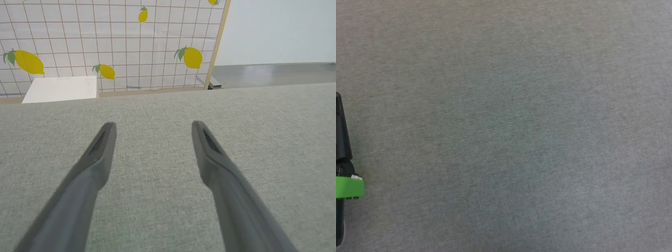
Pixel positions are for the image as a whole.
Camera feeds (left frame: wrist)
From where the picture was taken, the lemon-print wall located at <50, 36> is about 576 mm away.
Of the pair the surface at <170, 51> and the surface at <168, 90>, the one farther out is the surface at <168, 90>.
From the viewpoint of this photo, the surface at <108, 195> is 141 mm away.
